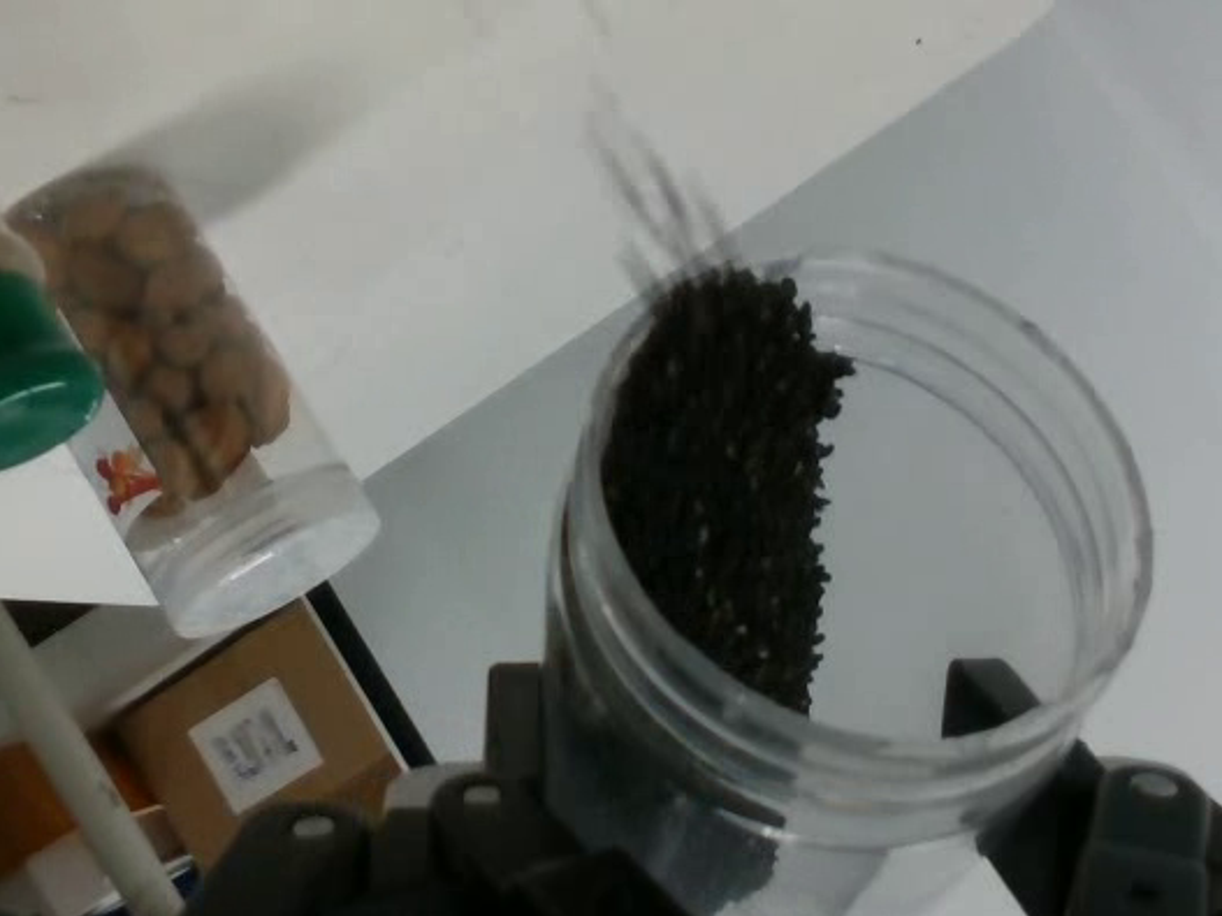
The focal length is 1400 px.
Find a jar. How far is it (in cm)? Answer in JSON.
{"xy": [237, 509], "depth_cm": 36.8}
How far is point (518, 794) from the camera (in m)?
0.14
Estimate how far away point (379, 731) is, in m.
1.37
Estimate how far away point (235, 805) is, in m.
1.38
